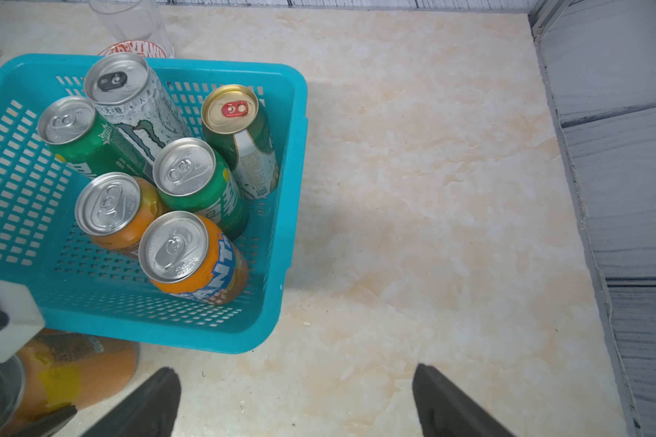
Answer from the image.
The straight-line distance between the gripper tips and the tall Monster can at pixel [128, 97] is 22.0 centimetres.
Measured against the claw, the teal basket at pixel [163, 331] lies left.
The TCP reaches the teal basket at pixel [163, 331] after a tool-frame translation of 9.9 centimetres to the left, 5.6 centimetres down and 6.7 centimetres forward.
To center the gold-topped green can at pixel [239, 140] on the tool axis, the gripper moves 5.5 centimetres to the left and 5.4 centimetres up.
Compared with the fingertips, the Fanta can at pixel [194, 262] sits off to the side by 7.8 centimetres to the left.
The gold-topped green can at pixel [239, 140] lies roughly 18.8 centimetres from the fingertips.
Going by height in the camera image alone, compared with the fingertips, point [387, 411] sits lower.
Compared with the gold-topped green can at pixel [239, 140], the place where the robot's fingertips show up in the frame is lower.
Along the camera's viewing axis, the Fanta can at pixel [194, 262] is 18.4 centimetres out.
